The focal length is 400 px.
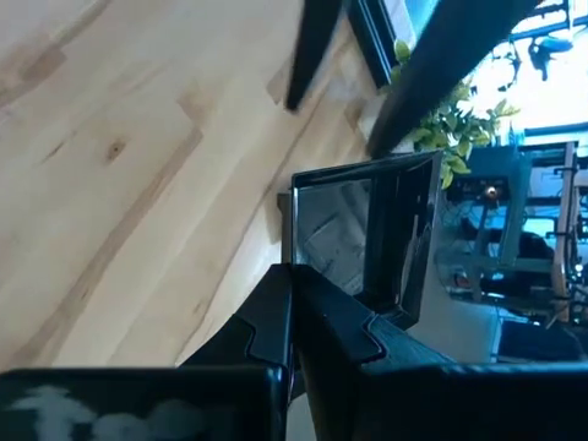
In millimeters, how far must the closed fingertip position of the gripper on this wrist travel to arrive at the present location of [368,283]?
40

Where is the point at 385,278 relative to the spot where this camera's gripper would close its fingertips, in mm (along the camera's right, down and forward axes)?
(30, 3, 32)

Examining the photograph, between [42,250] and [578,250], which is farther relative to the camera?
[578,250]

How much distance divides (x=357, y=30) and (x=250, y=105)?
242 mm

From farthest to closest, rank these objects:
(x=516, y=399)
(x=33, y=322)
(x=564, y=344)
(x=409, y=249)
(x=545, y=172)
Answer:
(x=564, y=344) > (x=545, y=172) > (x=33, y=322) > (x=409, y=249) > (x=516, y=399)

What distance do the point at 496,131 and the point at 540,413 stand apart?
20.22 inches

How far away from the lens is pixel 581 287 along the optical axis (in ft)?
10.633

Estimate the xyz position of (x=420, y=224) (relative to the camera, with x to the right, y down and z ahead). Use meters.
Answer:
(0.041, 0.001, 0.135)

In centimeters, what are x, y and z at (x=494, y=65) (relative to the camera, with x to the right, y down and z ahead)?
(211.0, -164.4, 437.1)

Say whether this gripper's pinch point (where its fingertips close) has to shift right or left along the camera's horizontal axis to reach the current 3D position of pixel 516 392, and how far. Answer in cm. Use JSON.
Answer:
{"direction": "right", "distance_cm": 1.8}

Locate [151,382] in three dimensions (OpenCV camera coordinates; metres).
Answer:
(-0.012, 0.014, 0.033)

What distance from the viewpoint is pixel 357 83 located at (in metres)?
0.541

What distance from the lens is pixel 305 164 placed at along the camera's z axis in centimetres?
45.1

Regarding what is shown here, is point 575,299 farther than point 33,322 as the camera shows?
Yes

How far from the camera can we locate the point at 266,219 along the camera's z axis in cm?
39.9

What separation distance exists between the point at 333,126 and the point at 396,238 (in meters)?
0.380

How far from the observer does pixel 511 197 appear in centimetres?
327.2

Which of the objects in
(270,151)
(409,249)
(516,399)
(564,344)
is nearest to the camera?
(516,399)

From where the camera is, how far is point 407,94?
0.306ft

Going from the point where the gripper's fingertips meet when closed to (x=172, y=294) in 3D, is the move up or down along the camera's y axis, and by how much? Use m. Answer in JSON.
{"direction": "down", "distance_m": 0.041}

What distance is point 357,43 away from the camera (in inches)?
21.30

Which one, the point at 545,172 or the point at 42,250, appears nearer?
the point at 42,250

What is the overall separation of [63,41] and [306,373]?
0.258 metres

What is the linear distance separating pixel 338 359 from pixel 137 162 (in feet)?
0.845

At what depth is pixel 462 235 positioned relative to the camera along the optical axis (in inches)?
141.05

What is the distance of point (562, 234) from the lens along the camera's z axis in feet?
10.002

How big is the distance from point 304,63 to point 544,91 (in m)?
4.884
